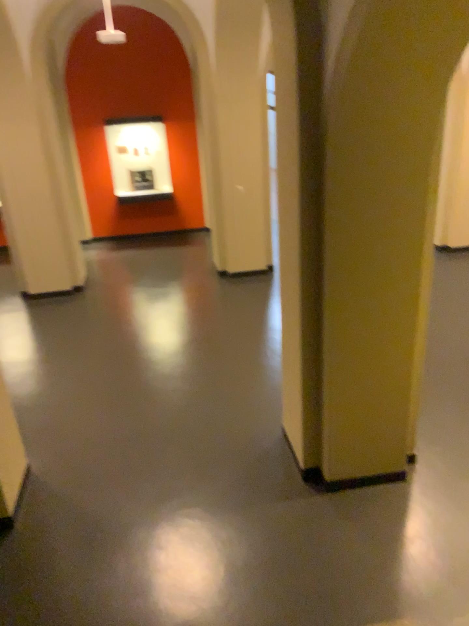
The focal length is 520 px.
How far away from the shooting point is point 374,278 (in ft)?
9.73

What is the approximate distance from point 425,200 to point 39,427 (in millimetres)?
3368

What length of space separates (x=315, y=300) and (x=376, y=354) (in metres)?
0.51

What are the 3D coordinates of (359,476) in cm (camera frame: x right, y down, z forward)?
(84, 115, 351)

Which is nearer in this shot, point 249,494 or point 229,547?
point 229,547

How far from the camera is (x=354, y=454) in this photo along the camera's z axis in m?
3.46

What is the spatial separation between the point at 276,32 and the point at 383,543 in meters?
2.88

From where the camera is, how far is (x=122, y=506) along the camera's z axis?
134 inches

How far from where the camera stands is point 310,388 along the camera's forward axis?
3.35 meters

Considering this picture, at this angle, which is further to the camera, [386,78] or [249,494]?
[249,494]

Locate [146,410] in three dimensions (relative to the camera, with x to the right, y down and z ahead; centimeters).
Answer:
(-73, 88, 438)

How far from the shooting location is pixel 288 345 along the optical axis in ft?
10.9

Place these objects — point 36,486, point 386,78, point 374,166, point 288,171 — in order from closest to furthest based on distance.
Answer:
point 386,78, point 374,166, point 288,171, point 36,486

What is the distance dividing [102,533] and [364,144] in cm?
271

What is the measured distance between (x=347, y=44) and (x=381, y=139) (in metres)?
0.57

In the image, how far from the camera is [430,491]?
11.0ft

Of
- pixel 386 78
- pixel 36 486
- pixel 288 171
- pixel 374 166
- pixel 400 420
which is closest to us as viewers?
pixel 386 78

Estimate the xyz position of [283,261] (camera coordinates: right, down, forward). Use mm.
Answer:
(300, -267, 3135)

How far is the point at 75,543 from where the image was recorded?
3.15 meters

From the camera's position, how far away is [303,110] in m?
2.65

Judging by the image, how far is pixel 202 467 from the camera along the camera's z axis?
3703mm

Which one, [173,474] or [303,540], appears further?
[173,474]

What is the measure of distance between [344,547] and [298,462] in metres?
0.69
